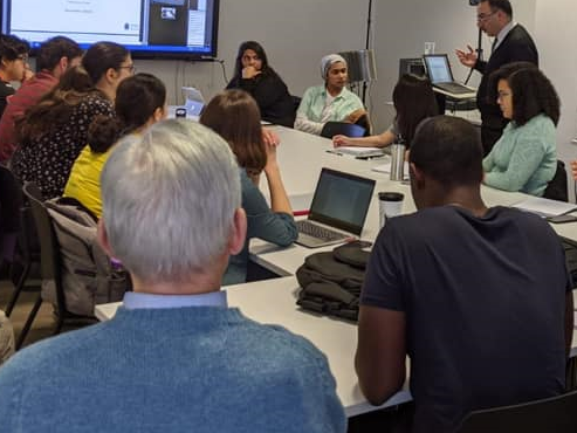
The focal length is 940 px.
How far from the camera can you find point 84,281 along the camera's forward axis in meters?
3.38

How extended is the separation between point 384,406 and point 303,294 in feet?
1.85

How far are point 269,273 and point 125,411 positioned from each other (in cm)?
203

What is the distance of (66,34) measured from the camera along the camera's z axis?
7.10 metres

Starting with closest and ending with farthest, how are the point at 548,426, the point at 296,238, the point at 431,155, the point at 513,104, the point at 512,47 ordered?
the point at 548,426 < the point at 431,155 < the point at 296,238 < the point at 513,104 < the point at 512,47

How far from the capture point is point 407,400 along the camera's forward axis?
6.67ft

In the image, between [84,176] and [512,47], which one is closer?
[84,176]

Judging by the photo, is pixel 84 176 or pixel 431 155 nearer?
pixel 431 155

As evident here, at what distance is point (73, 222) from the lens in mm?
3286

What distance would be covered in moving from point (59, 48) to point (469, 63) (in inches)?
110

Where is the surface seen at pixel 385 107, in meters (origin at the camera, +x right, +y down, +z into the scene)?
(0.90, -1.01, 8.60)

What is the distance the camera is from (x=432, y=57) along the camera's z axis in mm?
6979

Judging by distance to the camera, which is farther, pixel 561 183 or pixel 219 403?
pixel 561 183

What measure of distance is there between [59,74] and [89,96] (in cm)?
105

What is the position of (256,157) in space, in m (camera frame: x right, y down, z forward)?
(-0.10, -0.19, 3.08)

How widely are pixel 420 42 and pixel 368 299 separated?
6452 millimetres

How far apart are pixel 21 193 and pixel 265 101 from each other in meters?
2.60

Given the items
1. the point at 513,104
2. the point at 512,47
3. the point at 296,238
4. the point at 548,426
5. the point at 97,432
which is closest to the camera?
the point at 97,432

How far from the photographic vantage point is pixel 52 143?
12.9 feet

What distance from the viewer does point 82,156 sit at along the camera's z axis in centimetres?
360

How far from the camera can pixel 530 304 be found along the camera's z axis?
6.25 ft

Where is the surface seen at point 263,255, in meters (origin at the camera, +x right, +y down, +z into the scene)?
(-0.08, 0.13, 3.01)

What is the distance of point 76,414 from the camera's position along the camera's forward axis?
3.62 ft
